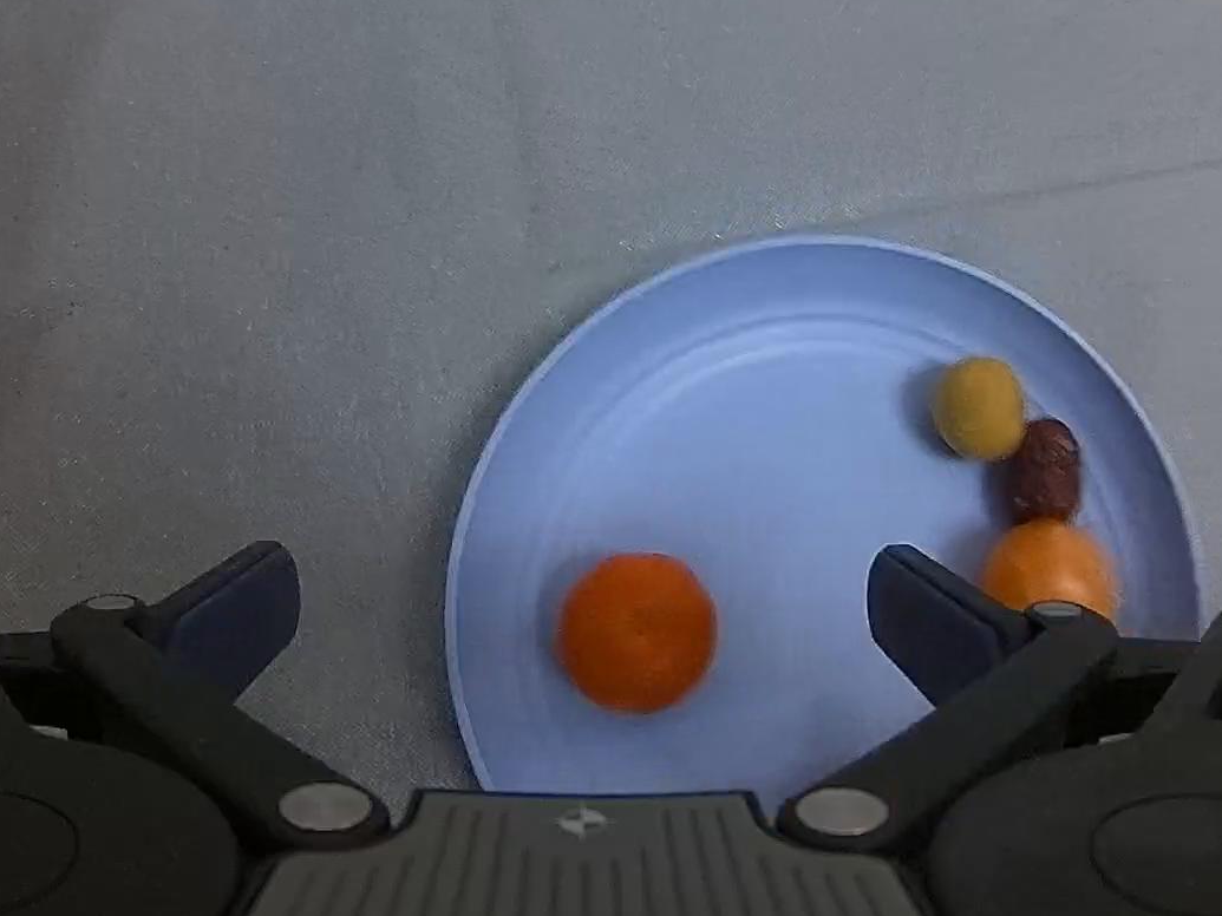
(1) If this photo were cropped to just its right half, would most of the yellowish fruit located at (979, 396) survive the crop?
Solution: Yes.
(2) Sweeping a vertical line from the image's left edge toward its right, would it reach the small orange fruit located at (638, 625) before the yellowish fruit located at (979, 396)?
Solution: Yes.
